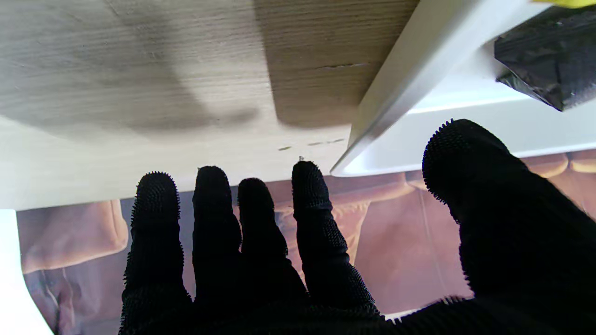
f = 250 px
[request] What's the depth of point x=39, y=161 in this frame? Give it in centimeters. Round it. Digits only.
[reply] 21
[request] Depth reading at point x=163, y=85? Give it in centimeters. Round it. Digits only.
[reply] 12
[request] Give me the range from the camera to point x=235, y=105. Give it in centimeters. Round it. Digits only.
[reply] 15
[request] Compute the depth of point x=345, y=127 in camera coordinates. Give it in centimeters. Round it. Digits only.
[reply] 22
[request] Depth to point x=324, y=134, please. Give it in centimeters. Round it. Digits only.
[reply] 23
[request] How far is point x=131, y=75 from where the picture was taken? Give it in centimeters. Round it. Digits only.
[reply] 11
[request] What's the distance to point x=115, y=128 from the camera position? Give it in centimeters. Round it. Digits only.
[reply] 17
